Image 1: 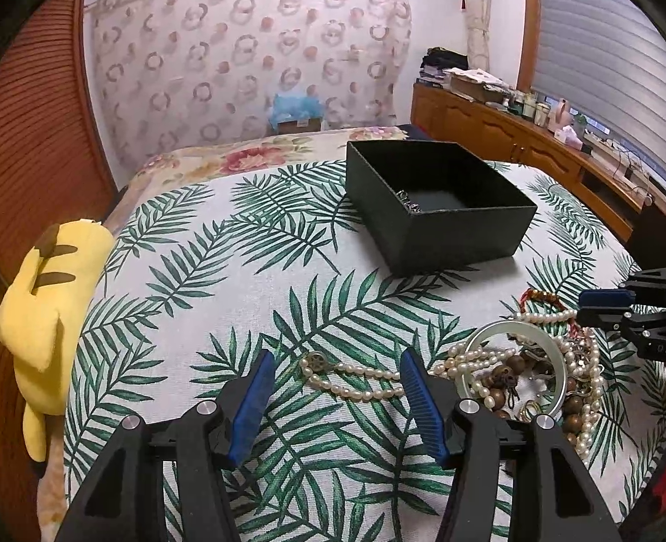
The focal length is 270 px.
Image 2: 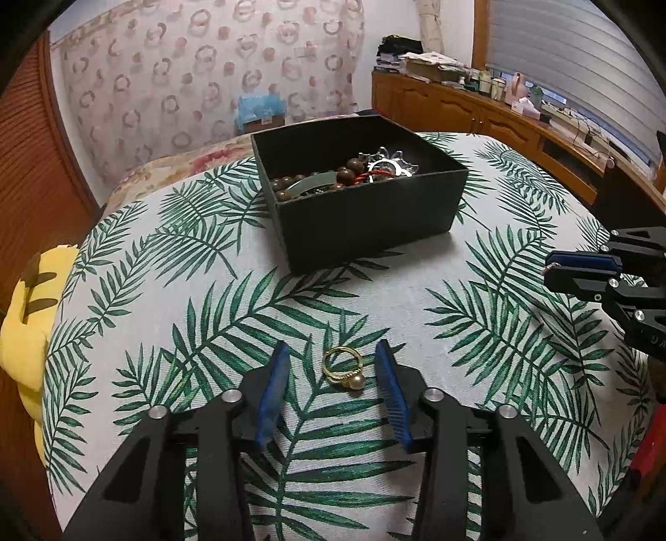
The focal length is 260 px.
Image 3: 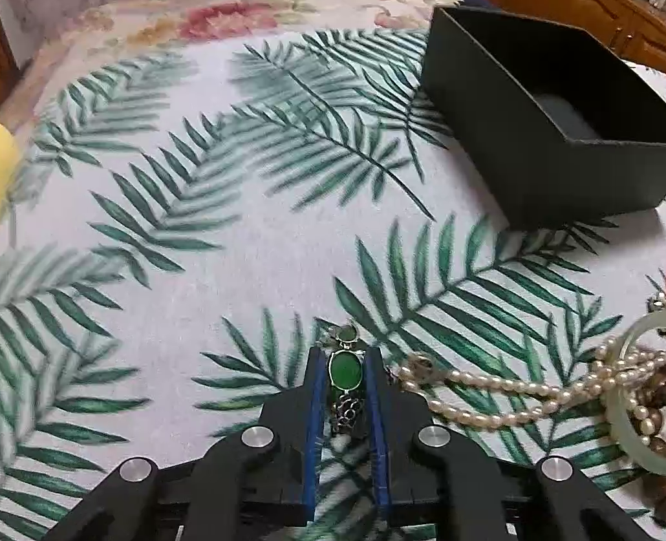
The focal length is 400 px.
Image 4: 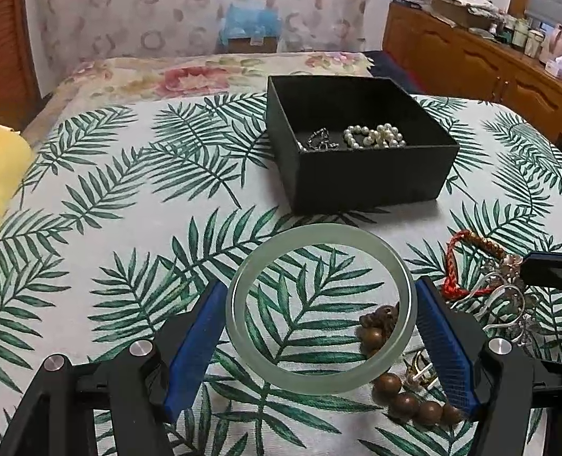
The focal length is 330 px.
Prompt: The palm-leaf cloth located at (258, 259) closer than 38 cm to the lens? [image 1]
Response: yes

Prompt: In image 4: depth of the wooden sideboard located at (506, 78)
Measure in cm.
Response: 113 cm

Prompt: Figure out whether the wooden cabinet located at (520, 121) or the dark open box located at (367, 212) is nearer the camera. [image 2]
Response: the dark open box

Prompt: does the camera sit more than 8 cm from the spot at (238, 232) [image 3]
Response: yes

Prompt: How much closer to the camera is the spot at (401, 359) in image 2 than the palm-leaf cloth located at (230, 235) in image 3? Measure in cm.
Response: 4 cm

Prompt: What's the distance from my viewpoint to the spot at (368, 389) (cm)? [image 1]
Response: 14 cm

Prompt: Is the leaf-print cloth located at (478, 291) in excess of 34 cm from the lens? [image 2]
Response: no

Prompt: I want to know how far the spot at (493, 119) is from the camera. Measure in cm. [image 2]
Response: 96 cm

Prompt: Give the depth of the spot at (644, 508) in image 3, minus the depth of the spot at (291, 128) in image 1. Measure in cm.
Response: -155 cm

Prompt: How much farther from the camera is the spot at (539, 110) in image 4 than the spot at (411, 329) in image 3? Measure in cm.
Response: 86 cm

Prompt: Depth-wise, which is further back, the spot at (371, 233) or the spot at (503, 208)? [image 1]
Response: the spot at (371, 233)

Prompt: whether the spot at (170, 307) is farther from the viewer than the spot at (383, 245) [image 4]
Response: yes

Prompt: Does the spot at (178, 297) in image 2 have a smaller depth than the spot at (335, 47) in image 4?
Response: yes

